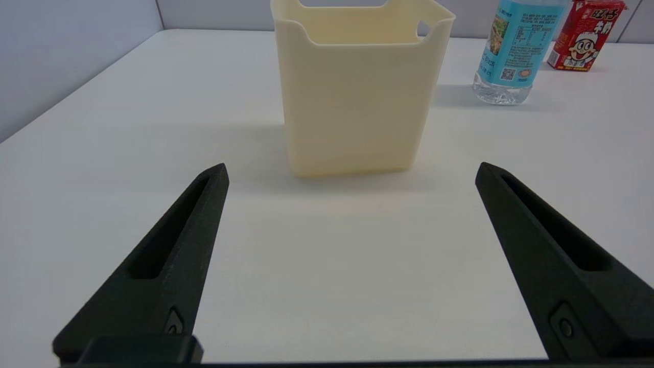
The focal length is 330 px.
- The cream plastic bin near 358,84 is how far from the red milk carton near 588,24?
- 41.8 cm.
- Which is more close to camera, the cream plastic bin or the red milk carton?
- The cream plastic bin.
